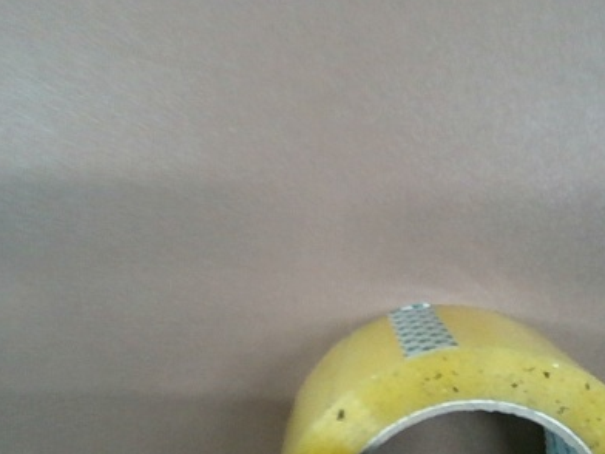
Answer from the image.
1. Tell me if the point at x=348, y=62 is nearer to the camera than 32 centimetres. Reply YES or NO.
YES
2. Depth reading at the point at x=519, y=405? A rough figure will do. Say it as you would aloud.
Fourteen centimetres
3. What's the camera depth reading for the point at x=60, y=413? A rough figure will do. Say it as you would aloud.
Twenty-one centimetres
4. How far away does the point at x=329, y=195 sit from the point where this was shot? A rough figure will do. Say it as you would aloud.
Nineteen centimetres
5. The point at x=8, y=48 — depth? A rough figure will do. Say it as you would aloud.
Twenty centimetres
